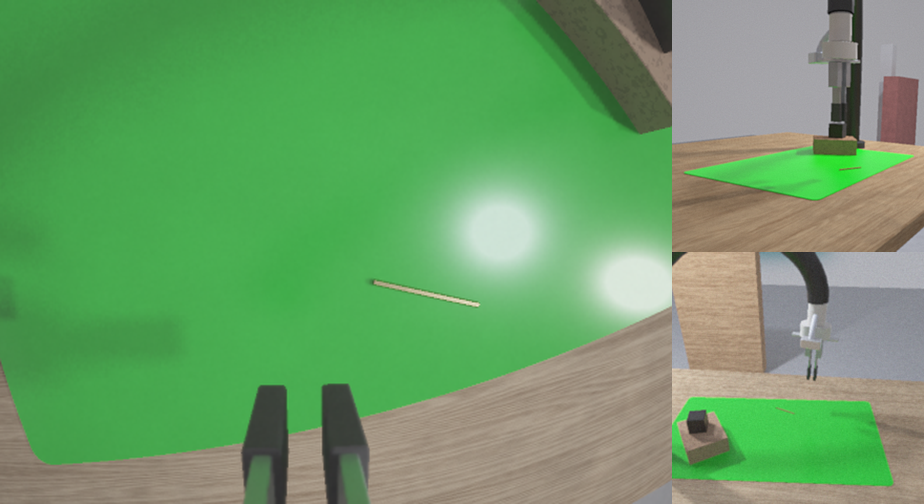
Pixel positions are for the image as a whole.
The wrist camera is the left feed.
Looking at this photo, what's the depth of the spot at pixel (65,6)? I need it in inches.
Roughly 8.1 in from the viewpoint.

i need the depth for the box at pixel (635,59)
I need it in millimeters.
Around 214 mm.

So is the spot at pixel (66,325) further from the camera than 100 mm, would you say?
Yes

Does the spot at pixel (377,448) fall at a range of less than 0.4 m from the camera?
Yes

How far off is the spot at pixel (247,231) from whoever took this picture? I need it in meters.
Looks like 0.228 m.

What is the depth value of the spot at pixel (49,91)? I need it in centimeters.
Roughly 20.9 cm from the viewpoint.

